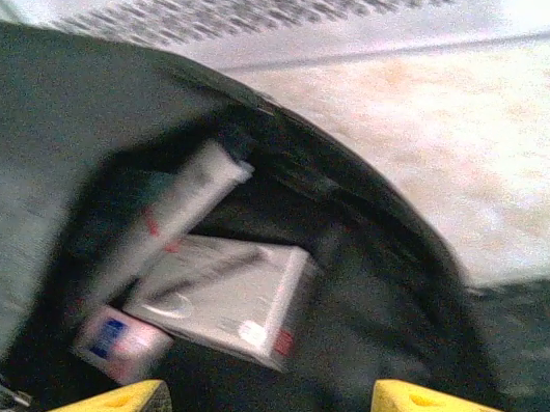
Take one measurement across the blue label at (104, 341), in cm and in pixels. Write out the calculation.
Physical size ≈ 3.1 cm
Opposite edges: (97, 355), (116, 321)
Size in pixels = √((116 − 97)² + (355 − 321)²) = 39 px
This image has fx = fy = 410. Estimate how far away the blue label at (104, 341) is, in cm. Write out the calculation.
Depth = focal length × physical size / size in pixels = 410 × 3.1 / 39 = 32.6 cm
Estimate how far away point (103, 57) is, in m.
0.24
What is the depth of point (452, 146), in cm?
38.7
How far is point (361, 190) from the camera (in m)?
0.29
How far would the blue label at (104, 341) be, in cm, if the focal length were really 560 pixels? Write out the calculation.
Depth = focal length × physical size / size in pixels = 560 × 3.1 / 39 = 44.5 cm
